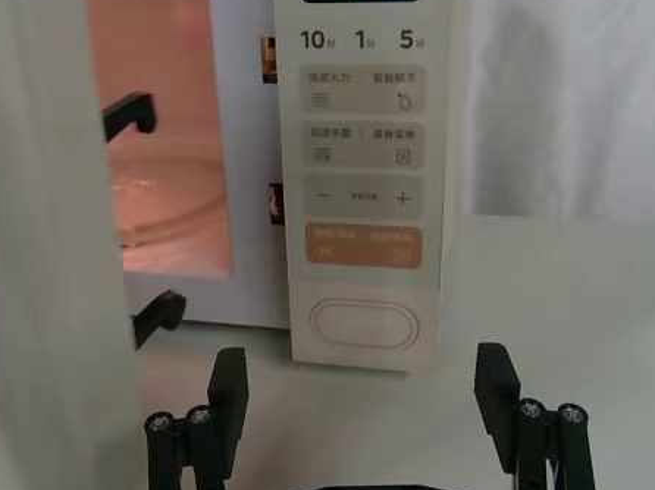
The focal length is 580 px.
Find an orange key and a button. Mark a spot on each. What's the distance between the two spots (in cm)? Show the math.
Orange key: pixel (364, 248), depth ~ 29.1 cm
Button: pixel (364, 324), depth ~ 30.7 cm
Difference across the image ~ 4.3 cm
Depth difference = 30.7 - 29.1 = 1.6 cm
Total distance = sqrt(difference across the image**2 + depth difference**2) = sqrt(4.3**2 + 1.6**2) = 4.6 cm
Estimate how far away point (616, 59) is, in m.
0.570
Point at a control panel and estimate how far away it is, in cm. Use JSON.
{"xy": [362, 131], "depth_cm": 27.2}
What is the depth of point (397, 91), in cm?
26.4
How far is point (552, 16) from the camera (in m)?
0.573
